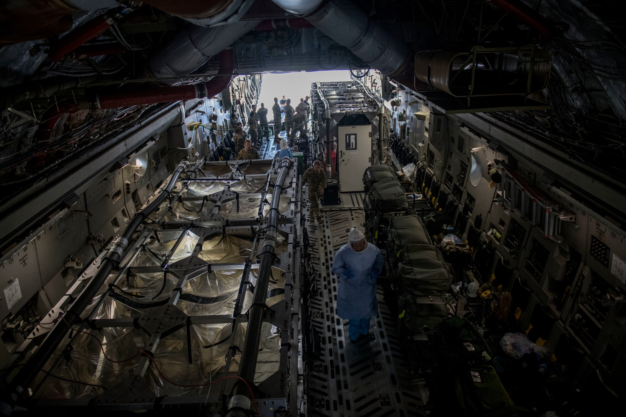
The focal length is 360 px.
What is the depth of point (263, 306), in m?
3.270
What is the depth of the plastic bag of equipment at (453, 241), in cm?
641.0
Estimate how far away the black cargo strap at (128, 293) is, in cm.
376.8
